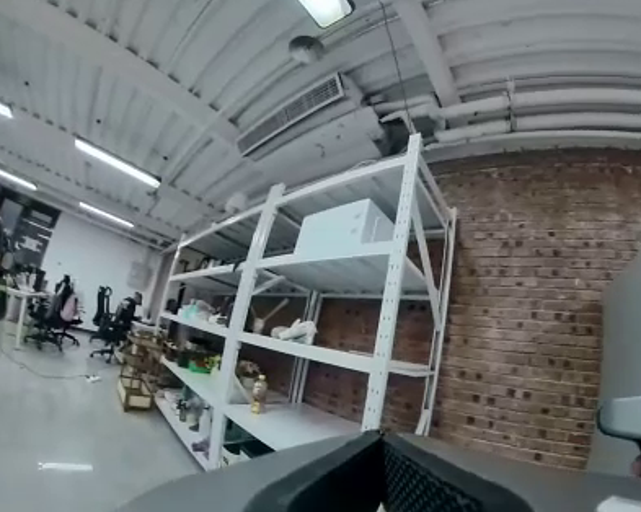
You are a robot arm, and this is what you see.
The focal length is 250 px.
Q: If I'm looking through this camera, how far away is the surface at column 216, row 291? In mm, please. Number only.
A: 2932
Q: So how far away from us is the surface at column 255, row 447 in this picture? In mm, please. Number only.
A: 978
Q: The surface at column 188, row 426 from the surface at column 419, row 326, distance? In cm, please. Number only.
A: 192.3
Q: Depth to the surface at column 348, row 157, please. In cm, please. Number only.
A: 206.8
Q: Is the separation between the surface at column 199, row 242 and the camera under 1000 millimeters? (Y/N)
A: N
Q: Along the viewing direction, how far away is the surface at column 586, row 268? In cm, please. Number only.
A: 81.1
